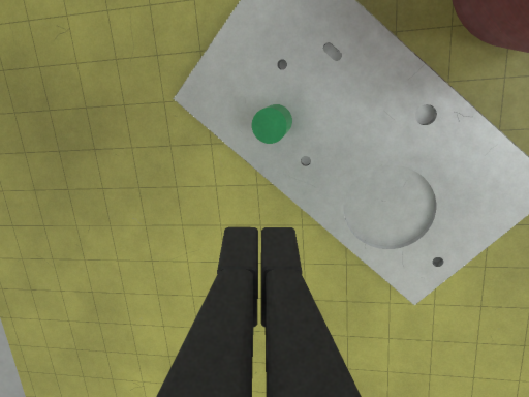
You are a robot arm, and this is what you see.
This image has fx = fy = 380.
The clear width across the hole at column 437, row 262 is 0.5 centimetres.
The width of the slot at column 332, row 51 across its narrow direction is 0.5 centimetres.
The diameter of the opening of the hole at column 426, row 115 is 0.9 centimetres.
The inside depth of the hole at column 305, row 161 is 0.3 centimetres.
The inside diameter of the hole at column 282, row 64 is 0.5 centimetres.
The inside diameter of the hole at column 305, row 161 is 0.5 centimetres.
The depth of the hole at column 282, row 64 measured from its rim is 0.7 centimetres.
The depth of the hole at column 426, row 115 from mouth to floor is 0.5 centimetres.
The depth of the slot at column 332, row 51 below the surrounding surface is 0.5 centimetres.
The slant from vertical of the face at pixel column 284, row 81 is 90 degrees.
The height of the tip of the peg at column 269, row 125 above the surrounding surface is 2.0 centimetres.
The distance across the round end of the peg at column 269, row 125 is 1.6 centimetres.
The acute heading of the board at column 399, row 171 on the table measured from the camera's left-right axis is 39 degrees.
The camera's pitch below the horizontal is 69 degrees.
